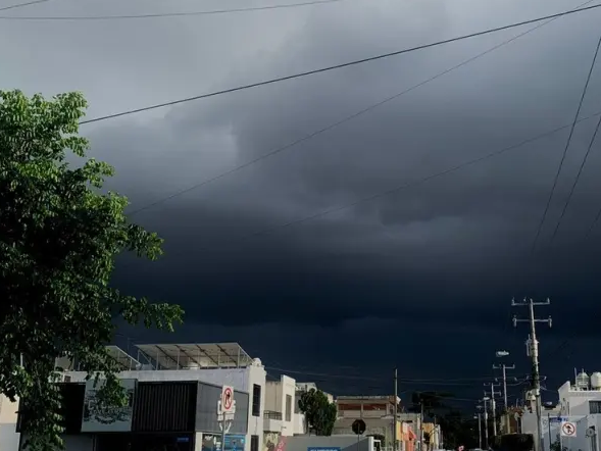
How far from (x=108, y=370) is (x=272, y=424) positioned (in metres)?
36.9

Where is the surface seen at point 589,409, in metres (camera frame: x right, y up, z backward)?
(23.49, -15.02, -59.84)

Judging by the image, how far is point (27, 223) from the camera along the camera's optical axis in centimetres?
943

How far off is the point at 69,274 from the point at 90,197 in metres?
1.68

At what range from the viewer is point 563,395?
66.8 m

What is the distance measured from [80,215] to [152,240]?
2.86 meters

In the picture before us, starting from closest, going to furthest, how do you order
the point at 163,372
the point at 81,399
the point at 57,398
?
the point at 57,398 < the point at 81,399 < the point at 163,372

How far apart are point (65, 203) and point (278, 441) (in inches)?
1617

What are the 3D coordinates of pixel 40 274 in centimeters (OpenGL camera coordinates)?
(-291, -56, -896)

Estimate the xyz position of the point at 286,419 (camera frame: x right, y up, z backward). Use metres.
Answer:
(-0.94, -13.51, -53.17)

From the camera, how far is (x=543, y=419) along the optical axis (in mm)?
57782

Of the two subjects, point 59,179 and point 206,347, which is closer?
point 59,179

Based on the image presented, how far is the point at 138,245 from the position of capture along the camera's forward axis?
1252 centimetres

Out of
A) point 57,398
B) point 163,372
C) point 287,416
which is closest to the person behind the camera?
point 57,398

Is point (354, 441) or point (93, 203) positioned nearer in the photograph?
point (93, 203)

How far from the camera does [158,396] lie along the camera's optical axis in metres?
35.0

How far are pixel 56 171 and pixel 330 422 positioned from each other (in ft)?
164

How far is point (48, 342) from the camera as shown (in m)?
9.31

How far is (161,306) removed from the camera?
12602 mm

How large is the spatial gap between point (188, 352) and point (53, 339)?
42.2 metres

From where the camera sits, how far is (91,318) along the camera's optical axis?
9847 millimetres

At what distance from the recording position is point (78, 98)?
1095 cm

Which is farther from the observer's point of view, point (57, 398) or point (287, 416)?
point (287, 416)
